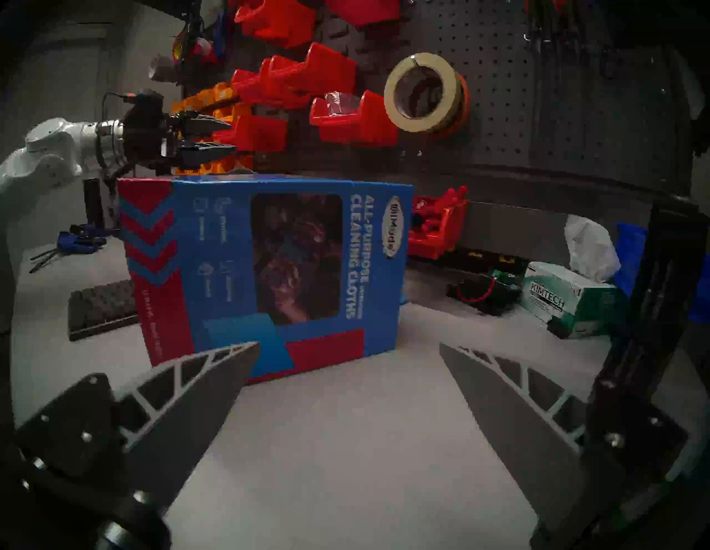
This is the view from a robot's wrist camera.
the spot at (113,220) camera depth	33.4 inches
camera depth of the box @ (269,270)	8.4 inches
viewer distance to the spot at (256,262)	8.1 inches
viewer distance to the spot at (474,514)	5.4 inches
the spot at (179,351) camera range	7.9 inches
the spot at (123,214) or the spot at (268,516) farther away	the spot at (123,214)
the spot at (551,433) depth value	2.1 inches
